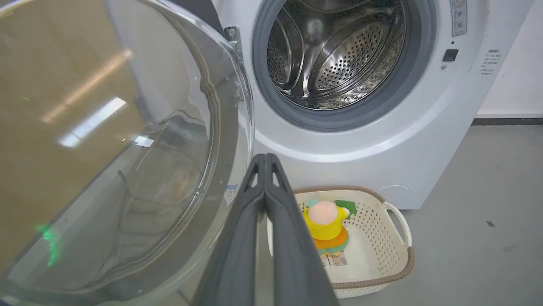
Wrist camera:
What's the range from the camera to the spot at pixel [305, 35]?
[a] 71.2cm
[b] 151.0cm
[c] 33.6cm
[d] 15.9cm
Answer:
[a]
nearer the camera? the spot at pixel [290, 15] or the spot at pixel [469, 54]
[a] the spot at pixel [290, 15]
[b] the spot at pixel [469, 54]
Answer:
[b]
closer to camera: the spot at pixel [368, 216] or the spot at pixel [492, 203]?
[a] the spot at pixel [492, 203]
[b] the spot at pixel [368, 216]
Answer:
[b]
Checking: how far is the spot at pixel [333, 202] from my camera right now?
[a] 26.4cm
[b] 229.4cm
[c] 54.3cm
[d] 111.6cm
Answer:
[c]
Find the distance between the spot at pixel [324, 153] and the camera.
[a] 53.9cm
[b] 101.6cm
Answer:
[a]
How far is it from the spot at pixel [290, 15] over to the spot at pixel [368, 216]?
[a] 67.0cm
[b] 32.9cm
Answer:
[a]
